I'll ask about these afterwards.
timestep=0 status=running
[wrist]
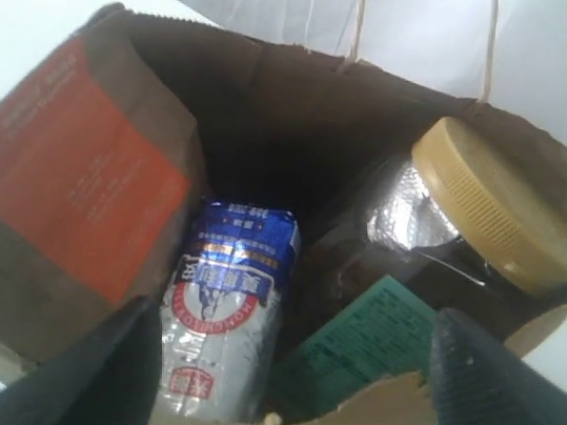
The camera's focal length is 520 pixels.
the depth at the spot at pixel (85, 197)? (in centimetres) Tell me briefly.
The spot at pixel (85, 197) appears at a camera distance of 18cm.

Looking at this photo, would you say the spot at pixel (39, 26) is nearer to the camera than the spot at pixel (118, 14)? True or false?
False.

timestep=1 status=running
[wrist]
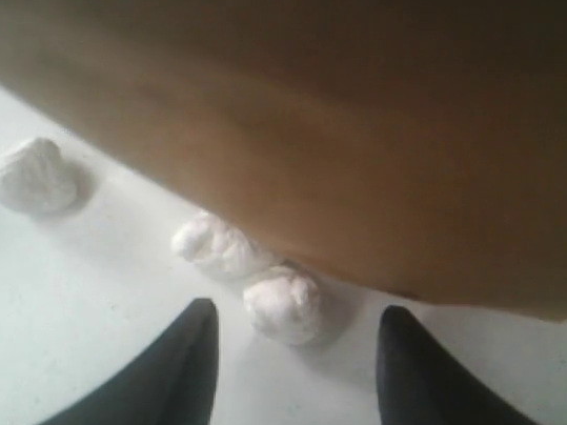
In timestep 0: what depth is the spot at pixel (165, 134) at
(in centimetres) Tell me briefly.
From where the picture was taken, the spot at pixel (165, 134) is about 22cm away.

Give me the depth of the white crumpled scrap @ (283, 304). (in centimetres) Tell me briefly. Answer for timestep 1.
The white crumpled scrap @ (283, 304) appears at a camera distance of 13cm.

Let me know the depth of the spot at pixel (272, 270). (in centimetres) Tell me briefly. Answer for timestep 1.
From where the picture was taken, the spot at pixel (272, 270) is about 14cm away.

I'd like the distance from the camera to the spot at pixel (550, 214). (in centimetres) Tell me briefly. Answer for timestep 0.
The depth of the spot at pixel (550, 214) is 21cm.

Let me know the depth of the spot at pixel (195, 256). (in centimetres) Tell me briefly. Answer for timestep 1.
The spot at pixel (195, 256) appears at a camera distance of 14cm.

